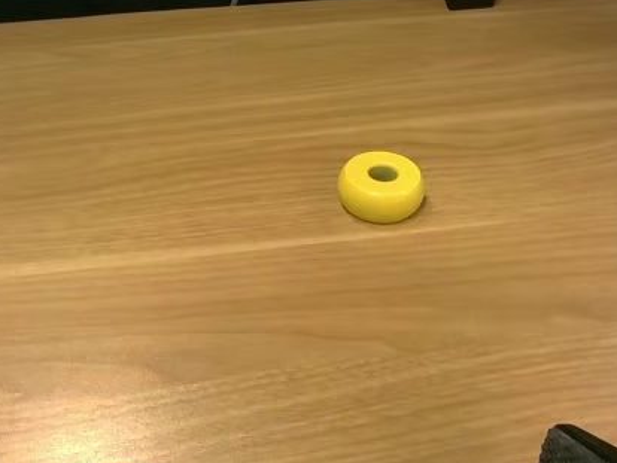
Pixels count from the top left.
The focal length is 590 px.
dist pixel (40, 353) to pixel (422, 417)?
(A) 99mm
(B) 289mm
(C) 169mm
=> C
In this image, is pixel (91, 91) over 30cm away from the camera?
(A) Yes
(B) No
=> A
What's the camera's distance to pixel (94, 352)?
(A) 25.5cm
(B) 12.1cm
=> A
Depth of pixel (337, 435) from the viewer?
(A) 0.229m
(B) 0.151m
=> A
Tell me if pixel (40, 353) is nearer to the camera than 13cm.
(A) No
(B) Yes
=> A
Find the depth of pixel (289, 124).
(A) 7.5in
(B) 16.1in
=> B
